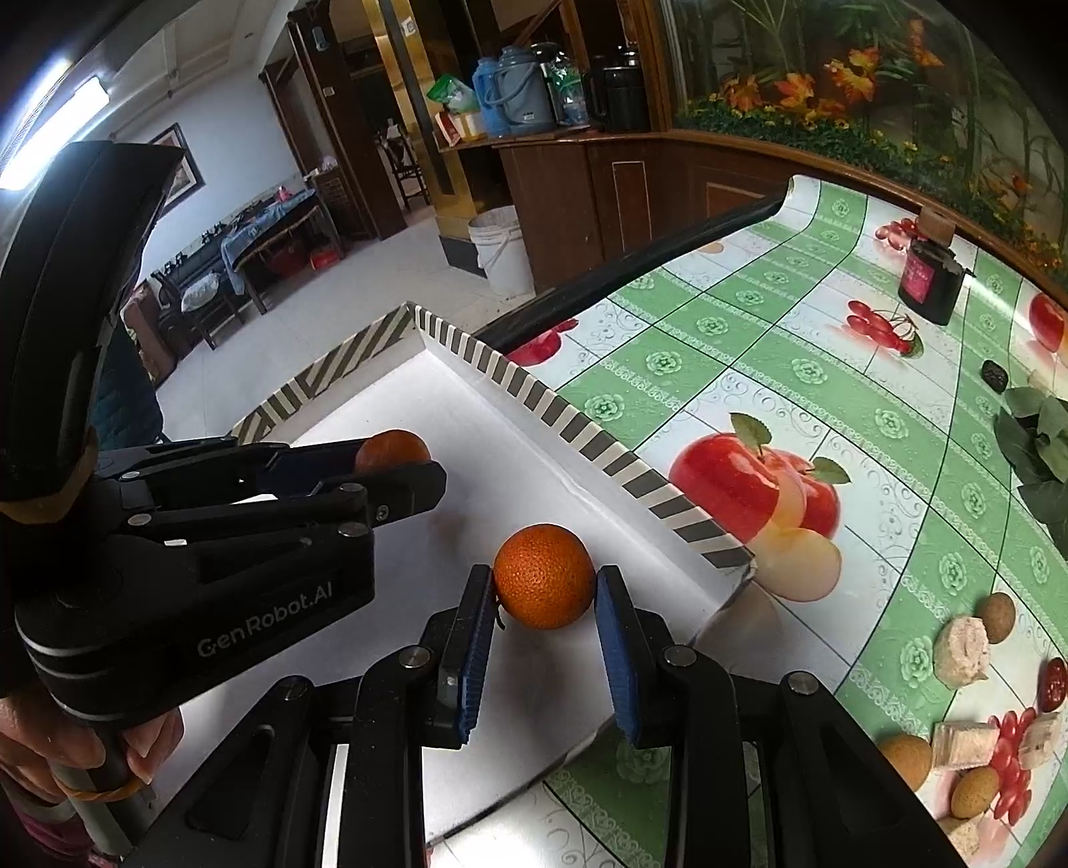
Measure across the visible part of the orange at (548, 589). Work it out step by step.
Real size: about 3.1 cm
Opposite edges: (528, 527), (561, 626)
Size in the image = sqrt((561 - 528)^2 + (626 - 527)^2) = 104 px
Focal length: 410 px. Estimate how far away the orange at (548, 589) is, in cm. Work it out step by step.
Distance from the camera = focal length * real size / size in the image = 410 * 3.1 / 104 = 12.2 cm
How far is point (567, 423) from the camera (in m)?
0.16
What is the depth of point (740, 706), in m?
0.06
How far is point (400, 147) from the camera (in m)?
3.01
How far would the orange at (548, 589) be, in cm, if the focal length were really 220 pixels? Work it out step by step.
Distance from the camera = focal length * real size / size in the image = 220 * 3.1 / 104 = 6.6 cm
